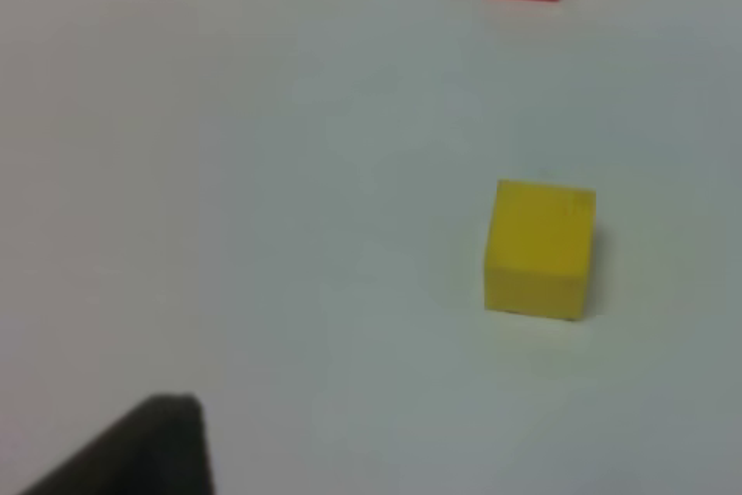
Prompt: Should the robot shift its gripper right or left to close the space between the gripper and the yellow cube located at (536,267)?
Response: right

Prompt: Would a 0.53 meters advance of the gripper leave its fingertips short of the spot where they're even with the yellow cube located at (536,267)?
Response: no

